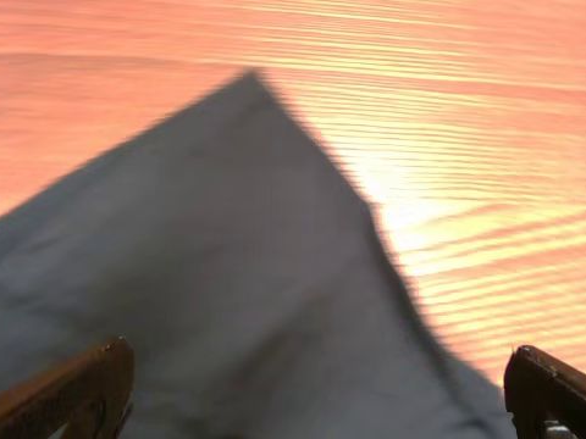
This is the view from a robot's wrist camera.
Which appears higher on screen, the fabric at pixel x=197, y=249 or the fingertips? the fabric at pixel x=197, y=249
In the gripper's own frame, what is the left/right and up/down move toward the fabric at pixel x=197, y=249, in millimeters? 76 millimeters to the left, 50 millimeters down
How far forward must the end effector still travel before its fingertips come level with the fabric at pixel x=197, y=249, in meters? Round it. 0.14 meters
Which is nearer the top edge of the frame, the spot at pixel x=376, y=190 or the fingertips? the spot at pixel x=376, y=190
